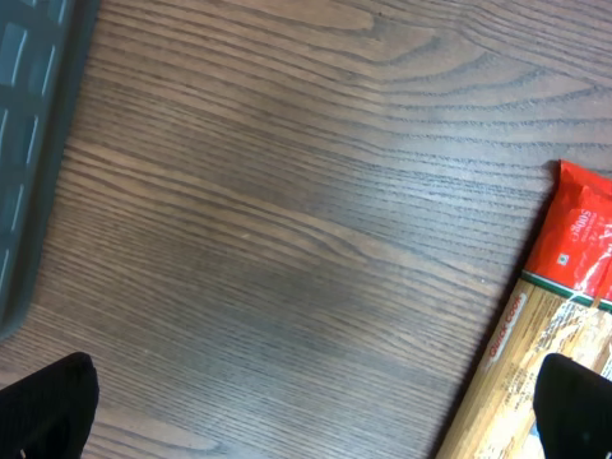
Give the depth of the spot at (176, 356) relative to the camera.
Answer: 27.2 cm
how far away is the spot at (321, 367) from the camera in this shot
Answer: 26.4 cm
Pick the farther one: the spot at (399, 292) or the spot at (36, 415).
Answer: the spot at (399, 292)
What depth would a depth sensor at the camera report for the spot at (495, 328)?
Answer: 25.2 cm
Tell me the distance from the camera to the spot at (531, 371).
Answer: 22.5 cm
How far off is the spot at (328, 27) from the spot at (495, 328)?
Answer: 20.8 cm
Looking at this photo, what's the depth of the spot at (328, 27)?
Answer: 24.4 cm
